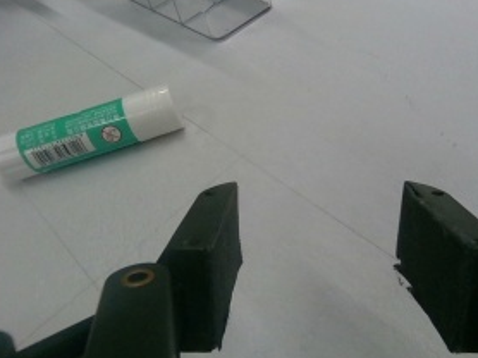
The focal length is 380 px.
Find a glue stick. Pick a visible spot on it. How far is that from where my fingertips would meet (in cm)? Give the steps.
Where the fingertips would meet: at (316, 212), depth ≈ 11.2 cm
Glue stick: at (47, 145), depth ≈ 19.0 cm
Forward = object depth − fingertip depth = 19.0 − 11.2 = 7.8 cm
Right of the fingertips ≈ -13.1 cm
Down from the fingertips ≈ -3.0 cm
Total distance = √(forward² + right² + down²) = √(7.8² + (-13.1)² + (-3.0)²) = 15.5 cm
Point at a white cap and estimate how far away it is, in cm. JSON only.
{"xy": [152, 116], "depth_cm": 19.8}
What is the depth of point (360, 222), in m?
0.168
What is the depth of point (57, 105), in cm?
24.5
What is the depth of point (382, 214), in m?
0.169
